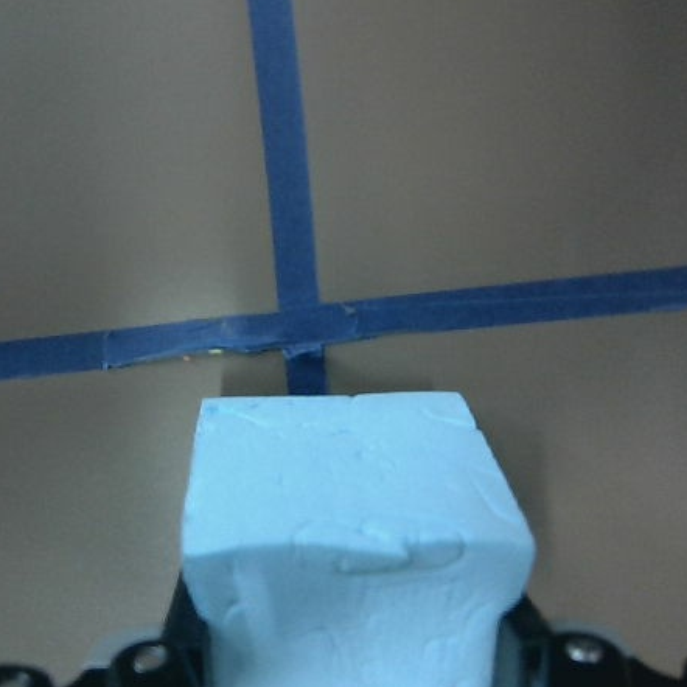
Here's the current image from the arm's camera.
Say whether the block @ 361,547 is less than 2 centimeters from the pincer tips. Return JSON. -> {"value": false}
